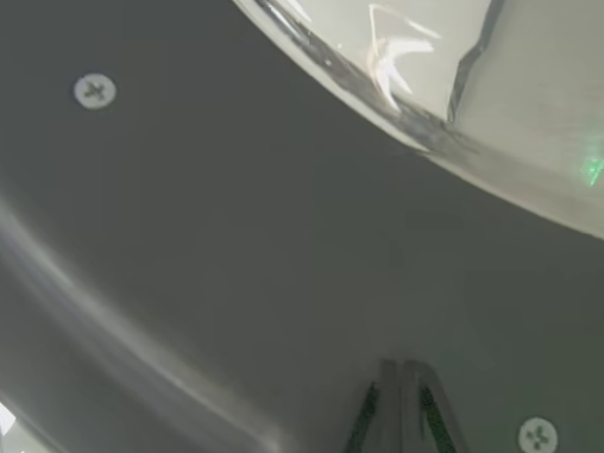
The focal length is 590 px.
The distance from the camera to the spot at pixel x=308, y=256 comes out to 91 mm.
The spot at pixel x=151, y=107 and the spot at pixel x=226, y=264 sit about 29 mm from each other.
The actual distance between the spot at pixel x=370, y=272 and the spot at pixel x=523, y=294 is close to 26 mm.
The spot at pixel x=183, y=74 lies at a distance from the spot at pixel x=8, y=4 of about 30 mm.
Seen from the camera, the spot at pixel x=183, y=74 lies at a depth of 104 mm.
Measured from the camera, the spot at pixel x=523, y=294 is 93 mm away.
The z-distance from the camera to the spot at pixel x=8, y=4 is 105 mm.
